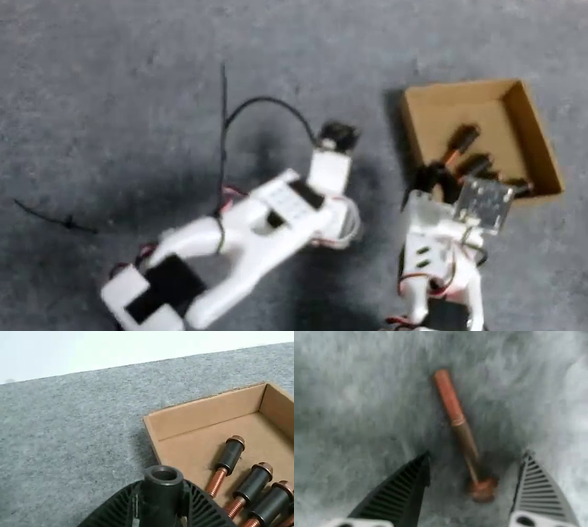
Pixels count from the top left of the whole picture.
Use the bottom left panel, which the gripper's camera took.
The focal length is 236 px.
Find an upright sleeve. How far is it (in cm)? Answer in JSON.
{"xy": [160, 503], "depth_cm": 11.2}
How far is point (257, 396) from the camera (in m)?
0.281
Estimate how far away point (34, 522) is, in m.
0.210
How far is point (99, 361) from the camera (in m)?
0.410
